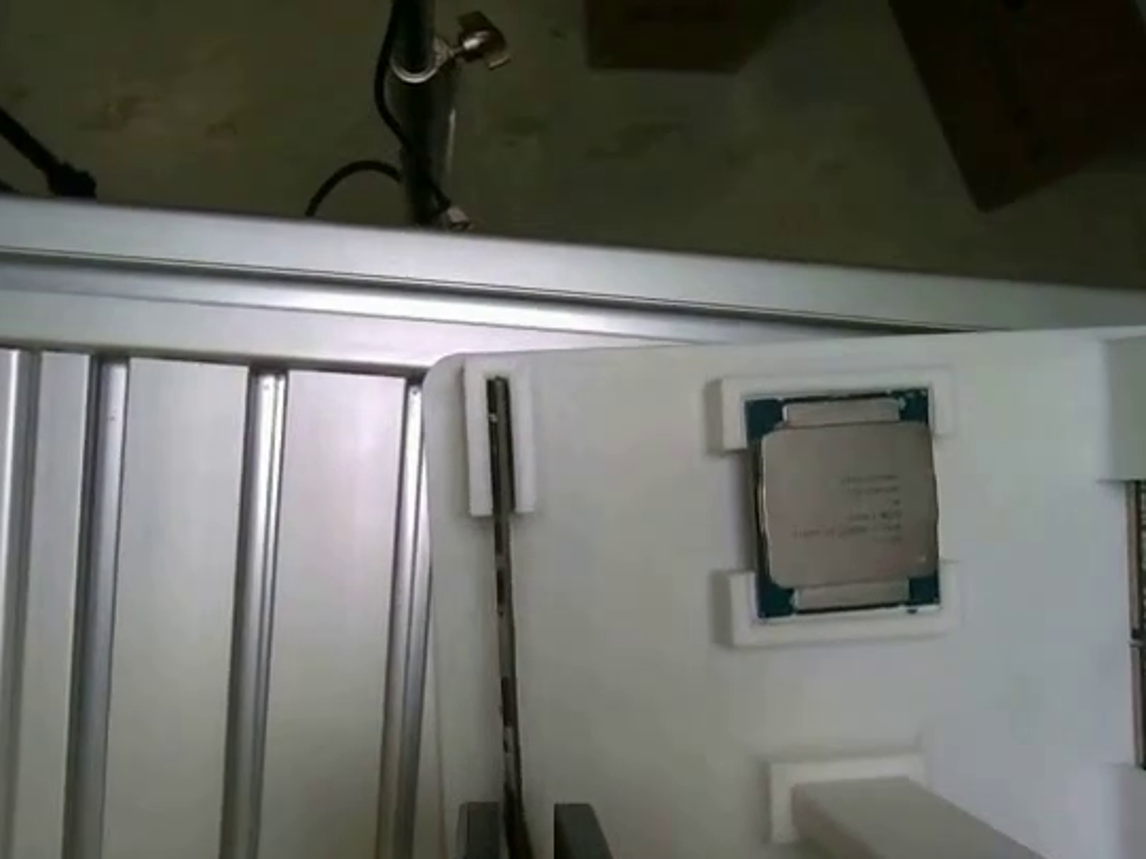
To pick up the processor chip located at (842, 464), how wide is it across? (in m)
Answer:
0.043
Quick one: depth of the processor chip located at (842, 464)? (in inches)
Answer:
7.7
